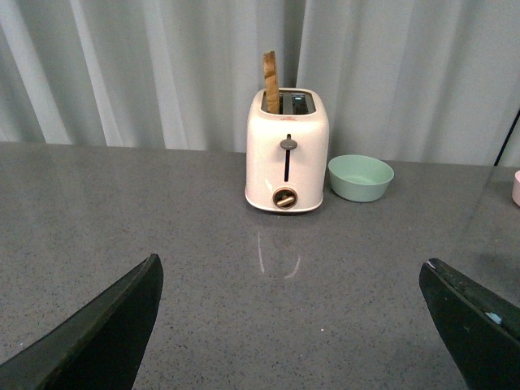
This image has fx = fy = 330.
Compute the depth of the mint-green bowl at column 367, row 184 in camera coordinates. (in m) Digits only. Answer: 0.561
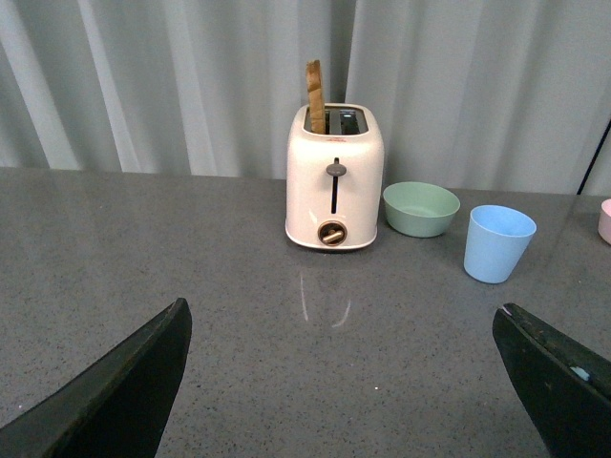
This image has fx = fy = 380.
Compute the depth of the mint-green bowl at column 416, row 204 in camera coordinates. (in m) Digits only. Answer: 0.665
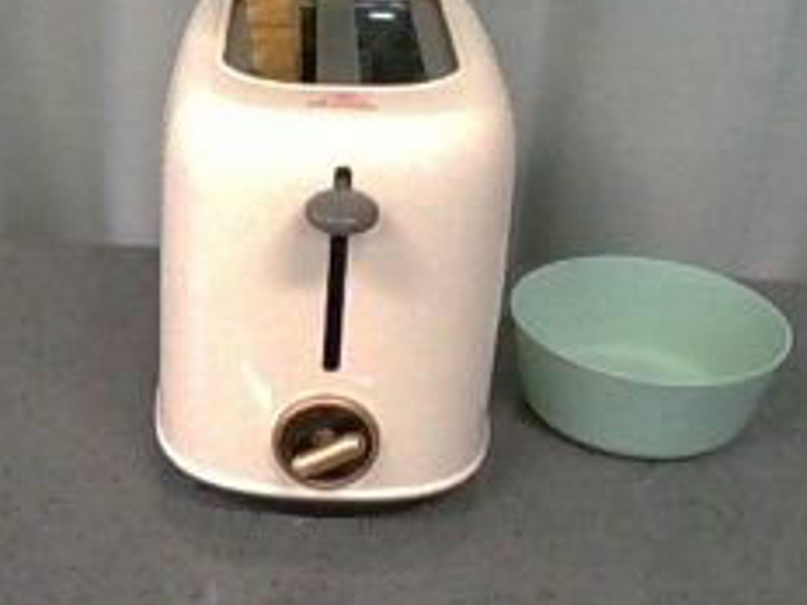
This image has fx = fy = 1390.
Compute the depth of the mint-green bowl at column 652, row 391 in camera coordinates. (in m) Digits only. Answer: 0.565
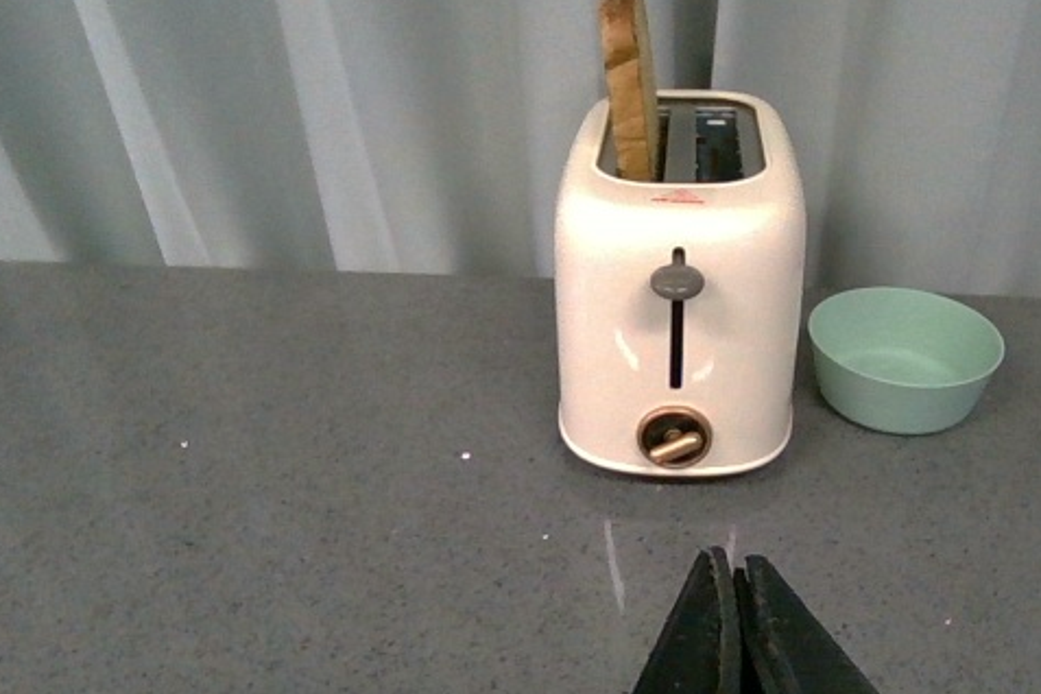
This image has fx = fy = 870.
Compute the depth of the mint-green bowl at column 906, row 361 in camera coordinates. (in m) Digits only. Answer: 0.597
